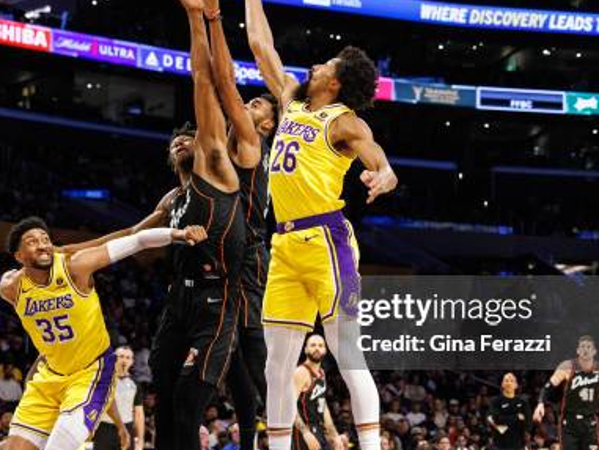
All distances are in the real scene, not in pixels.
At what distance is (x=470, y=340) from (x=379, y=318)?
1.69 metres

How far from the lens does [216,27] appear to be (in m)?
7.61

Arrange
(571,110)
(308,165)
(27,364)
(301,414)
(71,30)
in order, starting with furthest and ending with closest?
(571,110) > (71,30) > (27,364) > (301,414) > (308,165)

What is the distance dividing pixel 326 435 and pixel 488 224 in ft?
96.0

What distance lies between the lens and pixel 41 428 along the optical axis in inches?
348

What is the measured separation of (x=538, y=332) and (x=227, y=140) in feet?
52.0

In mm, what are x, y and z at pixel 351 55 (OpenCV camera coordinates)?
(317, -1033, 7760)

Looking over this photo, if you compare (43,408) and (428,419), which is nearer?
(43,408)

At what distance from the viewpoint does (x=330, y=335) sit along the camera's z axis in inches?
297

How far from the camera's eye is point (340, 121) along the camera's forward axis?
7.52 meters

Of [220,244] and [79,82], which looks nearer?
[220,244]

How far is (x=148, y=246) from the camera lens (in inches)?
317

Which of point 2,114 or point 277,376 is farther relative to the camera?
point 2,114

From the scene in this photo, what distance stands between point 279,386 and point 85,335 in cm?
188

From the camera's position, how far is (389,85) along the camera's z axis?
41764mm

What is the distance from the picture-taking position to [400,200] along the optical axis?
43751mm

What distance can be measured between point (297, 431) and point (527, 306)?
9657 millimetres

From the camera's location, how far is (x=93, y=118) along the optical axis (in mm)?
41064

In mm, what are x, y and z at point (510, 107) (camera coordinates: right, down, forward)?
(7254, -4038, 43996)

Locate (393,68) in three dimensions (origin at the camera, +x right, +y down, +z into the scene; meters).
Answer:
(3.47, -5.75, 46.78)

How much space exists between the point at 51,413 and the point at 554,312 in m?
16.6

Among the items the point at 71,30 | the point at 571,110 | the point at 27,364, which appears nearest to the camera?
the point at 27,364

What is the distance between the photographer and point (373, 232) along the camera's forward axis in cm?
3977
